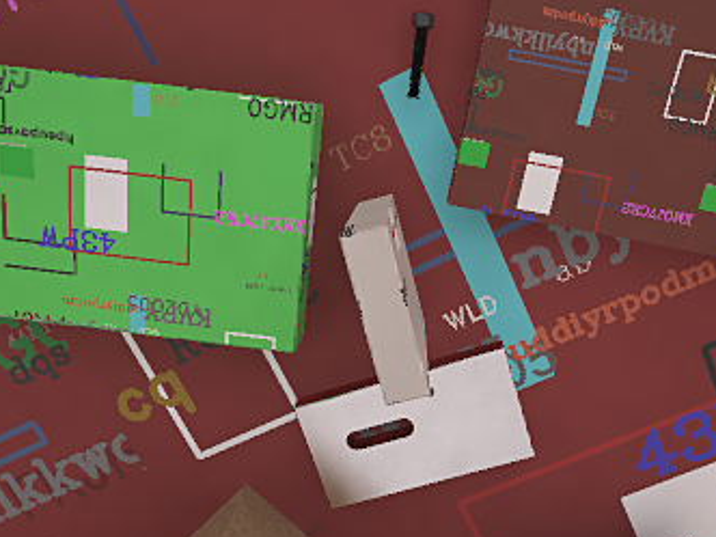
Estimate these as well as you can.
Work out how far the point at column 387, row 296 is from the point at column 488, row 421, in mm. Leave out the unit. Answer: 111
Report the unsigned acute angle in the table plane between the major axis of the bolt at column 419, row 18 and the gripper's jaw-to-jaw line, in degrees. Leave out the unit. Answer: 83
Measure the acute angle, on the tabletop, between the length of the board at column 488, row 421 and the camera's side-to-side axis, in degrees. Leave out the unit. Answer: 18
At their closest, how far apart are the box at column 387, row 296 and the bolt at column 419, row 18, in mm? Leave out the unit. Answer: 36
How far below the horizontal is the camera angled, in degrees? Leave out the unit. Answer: 78
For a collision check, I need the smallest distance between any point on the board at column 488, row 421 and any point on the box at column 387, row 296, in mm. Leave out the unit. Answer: 18
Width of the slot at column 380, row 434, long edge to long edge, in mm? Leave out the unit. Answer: 9
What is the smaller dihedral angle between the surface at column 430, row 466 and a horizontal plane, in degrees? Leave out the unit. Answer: 0
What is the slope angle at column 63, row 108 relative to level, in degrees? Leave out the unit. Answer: 0
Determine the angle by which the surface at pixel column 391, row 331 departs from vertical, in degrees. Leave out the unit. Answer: 90
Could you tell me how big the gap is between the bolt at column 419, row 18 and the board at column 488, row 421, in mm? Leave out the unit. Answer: 101
